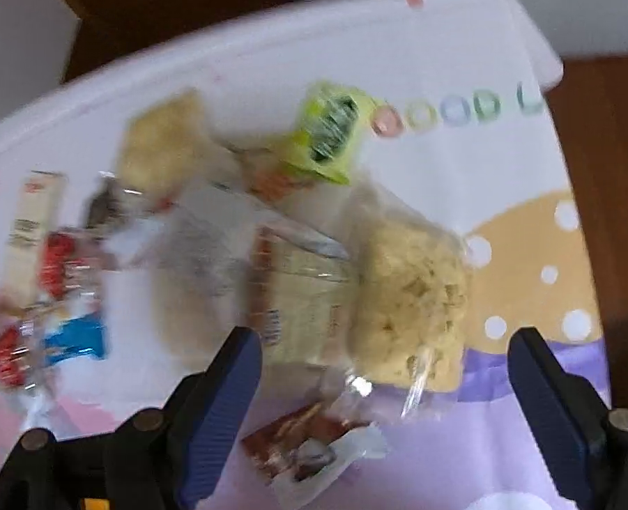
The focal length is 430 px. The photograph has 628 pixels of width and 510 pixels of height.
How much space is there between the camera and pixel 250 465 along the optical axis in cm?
23.8

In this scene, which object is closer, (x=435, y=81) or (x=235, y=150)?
(x=435, y=81)

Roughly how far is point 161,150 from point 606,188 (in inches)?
37.20

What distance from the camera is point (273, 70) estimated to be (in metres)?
0.282

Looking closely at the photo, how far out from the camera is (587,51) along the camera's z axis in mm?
827

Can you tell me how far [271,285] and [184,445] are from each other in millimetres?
136

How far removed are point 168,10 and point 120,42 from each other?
204 millimetres

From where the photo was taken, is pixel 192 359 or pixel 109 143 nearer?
pixel 192 359

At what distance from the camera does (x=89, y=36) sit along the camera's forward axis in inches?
51.12

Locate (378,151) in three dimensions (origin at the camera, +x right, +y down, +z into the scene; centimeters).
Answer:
(3.9, -6.3, 25.1)

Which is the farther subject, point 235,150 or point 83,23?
point 83,23

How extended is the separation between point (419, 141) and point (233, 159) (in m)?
0.118

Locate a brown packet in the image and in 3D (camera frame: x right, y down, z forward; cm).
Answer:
(299, 444), at (-1.1, 10.6, 22.2)

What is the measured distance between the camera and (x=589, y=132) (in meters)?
0.835

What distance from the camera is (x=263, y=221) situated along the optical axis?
214 millimetres

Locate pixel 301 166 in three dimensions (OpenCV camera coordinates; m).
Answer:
(-0.008, -0.051, 0.244)

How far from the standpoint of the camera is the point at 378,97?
25.7 centimetres

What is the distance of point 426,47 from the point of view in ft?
0.838
